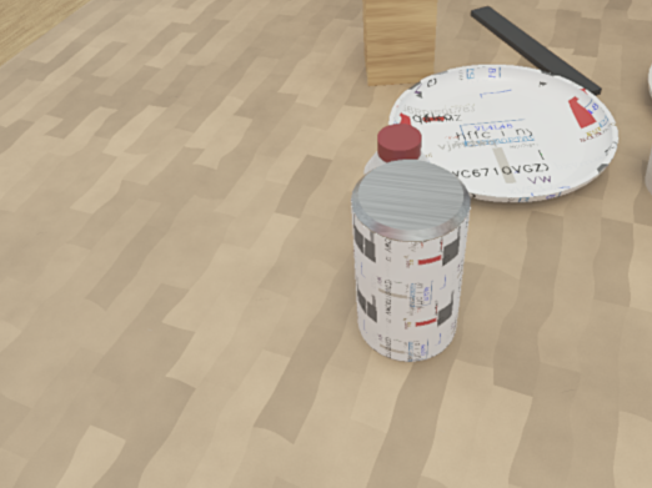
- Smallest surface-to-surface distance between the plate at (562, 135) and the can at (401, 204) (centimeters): 9.0 centimetres
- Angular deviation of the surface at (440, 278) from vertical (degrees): 0 deg
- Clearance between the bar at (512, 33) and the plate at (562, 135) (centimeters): 0.9 centimetres
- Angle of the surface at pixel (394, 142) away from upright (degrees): 89 deg
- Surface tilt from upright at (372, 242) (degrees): 0 deg
